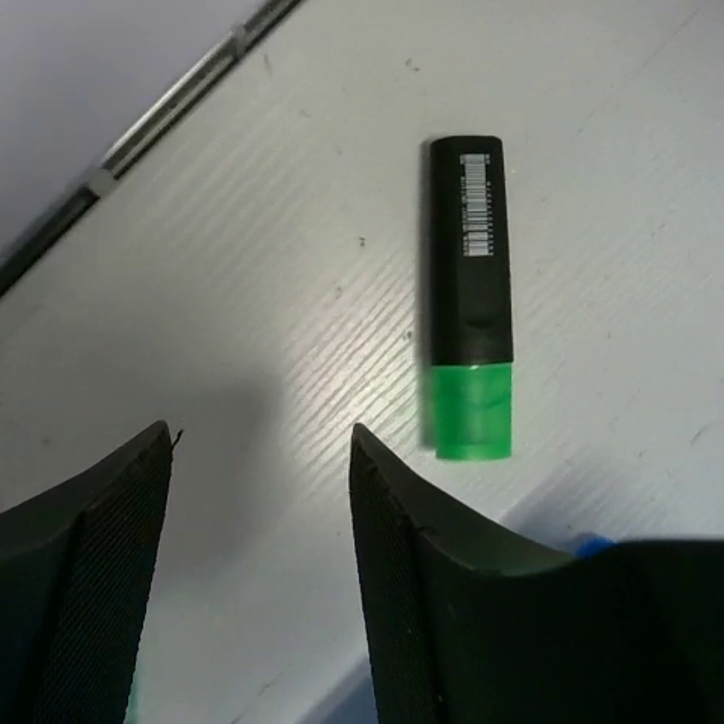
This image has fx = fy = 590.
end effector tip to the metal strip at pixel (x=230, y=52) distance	0.123 m
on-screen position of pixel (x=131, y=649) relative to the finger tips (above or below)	below
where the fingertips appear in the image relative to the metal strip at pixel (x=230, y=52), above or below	below
